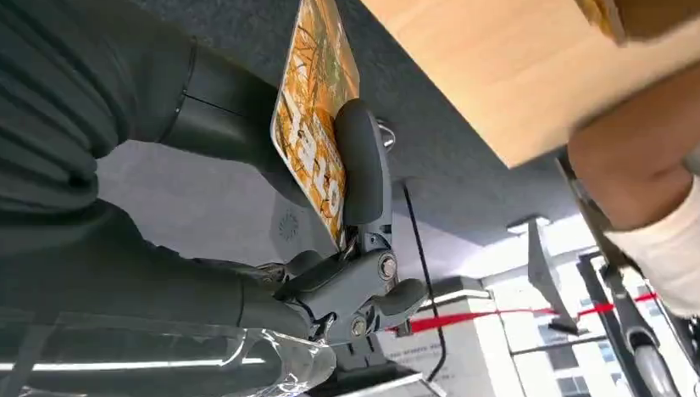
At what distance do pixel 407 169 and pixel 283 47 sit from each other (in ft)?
3.584

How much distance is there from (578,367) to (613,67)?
18.558 ft

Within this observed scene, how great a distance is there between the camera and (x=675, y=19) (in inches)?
5.91

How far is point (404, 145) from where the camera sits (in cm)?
182.7

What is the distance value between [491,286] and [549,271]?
254.9cm

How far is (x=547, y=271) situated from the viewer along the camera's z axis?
3.138 meters

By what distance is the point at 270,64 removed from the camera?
4.048 feet

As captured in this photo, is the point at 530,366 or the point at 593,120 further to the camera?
the point at 530,366

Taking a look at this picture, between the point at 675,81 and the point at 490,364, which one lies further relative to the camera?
the point at 490,364

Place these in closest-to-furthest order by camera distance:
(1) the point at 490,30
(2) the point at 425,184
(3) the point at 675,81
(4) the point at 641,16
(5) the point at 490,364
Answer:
(4) the point at 641,16 → (1) the point at 490,30 → (3) the point at 675,81 → (2) the point at 425,184 → (5) the point at 490,364

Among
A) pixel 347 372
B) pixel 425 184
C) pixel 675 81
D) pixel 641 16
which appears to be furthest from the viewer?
pixel 425 184

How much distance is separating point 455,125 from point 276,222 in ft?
3.264

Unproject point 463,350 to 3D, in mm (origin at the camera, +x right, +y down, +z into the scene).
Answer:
(1557, 2079, 4965)

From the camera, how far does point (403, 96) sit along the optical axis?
1.482m

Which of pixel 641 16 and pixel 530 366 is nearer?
pixel 641 16

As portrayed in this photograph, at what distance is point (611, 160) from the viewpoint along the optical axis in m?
0.448

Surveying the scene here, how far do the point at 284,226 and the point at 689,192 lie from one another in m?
1.016

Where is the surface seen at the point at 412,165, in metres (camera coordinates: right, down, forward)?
(0.347, -0.182, 2.041)

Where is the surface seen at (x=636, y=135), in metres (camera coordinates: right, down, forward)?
(0.338, -0.074, 0.426)

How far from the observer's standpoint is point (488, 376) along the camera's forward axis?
4.775 metres

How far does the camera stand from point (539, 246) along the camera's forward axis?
127.65 inches

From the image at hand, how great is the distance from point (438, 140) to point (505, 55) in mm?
1533

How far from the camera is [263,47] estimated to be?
1164 millimetres
